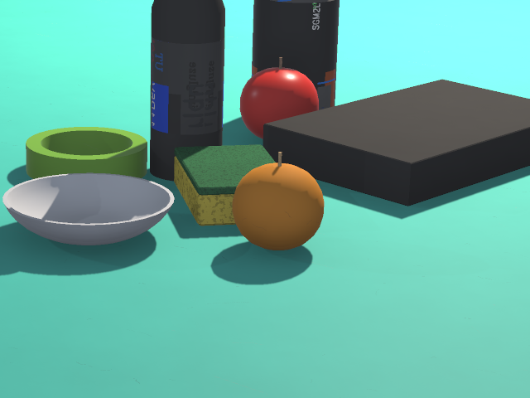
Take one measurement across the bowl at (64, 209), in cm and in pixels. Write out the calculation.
Physical size: about 11.5 cm
Opposite edges: (7, 209), (169, 209)
Size in the image = 169 - 7 = 162 px
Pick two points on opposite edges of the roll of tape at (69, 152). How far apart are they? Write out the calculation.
Physical size: about 9.8 cm
Opposite edges: (26, 153), (146, 152)
Size in the image = sqrt((146 - 26)^2 + (153 - 152)^2) = 120 px
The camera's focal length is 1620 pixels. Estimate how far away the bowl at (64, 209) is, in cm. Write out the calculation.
Distance = focal length * physical size / size in the image = 1620 * 11.5 / 162 = 115.0 cm
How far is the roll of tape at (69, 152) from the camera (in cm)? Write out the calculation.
Distance = focal length * physical size / size in the image = 1620 * 9.8 / 120 = 132.3 cm
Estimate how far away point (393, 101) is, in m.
1.46
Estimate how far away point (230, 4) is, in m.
2.06
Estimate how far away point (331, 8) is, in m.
1.48
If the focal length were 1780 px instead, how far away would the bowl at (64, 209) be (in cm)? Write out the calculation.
Distance = focal length * physical size / size in the image = 1780 * 11.5 / 162 = 126.4 cm
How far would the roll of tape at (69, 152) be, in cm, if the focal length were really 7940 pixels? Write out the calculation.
Distance = focal length * physical size / size in the image = 7940 * 9.8 / 120 = 648.4 cm
